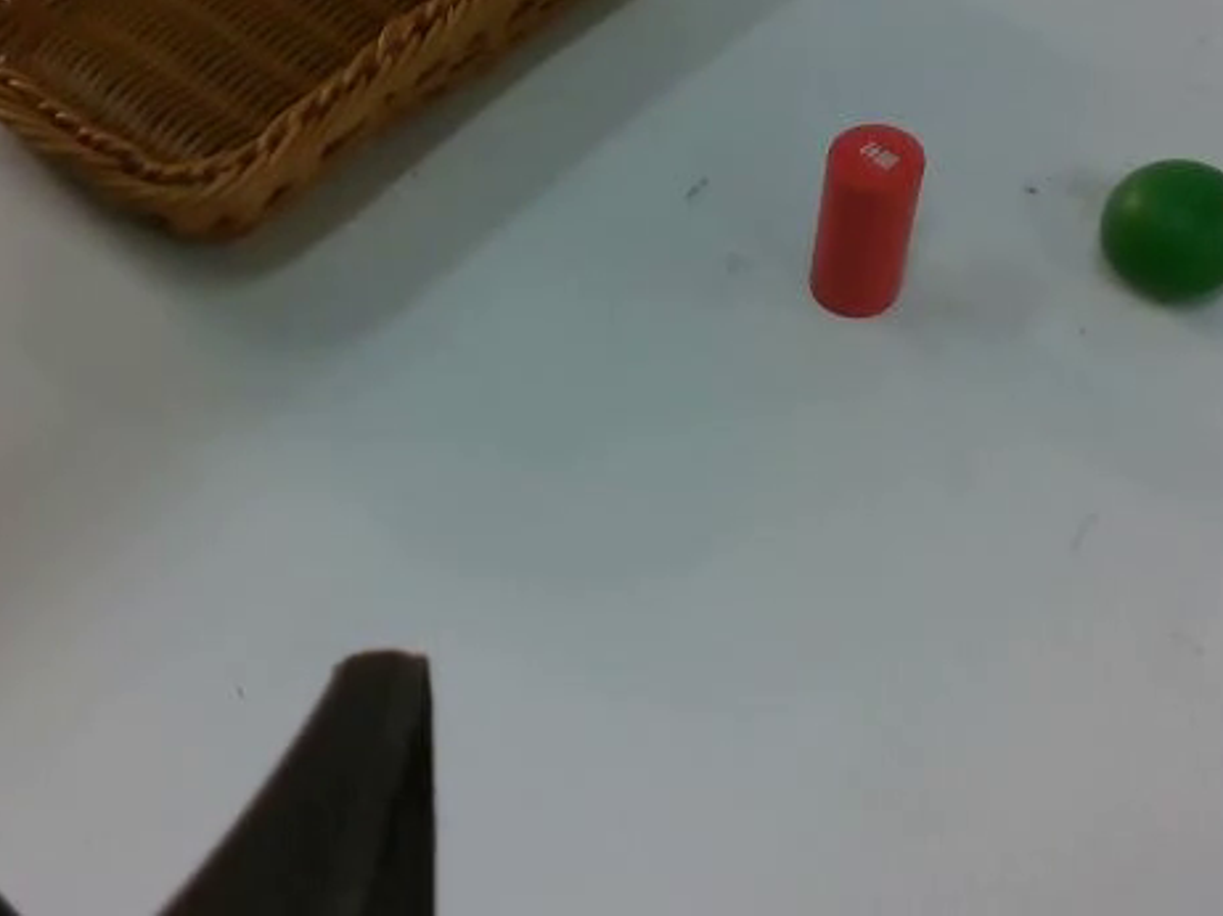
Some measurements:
breadth of the red cylinder (millimeters)	28
measured distance the red cylinder near (864, 218) to the green ball near (1179, 229) (millimeters)	97
est. length of the red cylinder (millimeters)	64
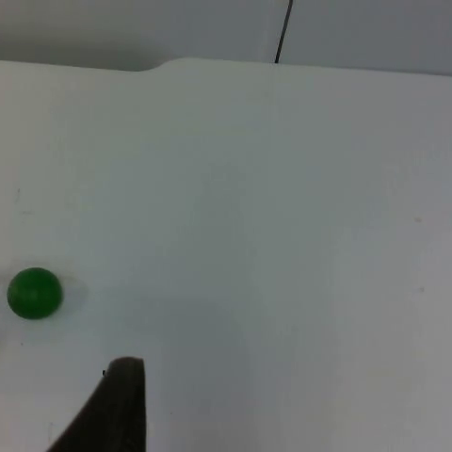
breadth of the green ball (millimeters)	45
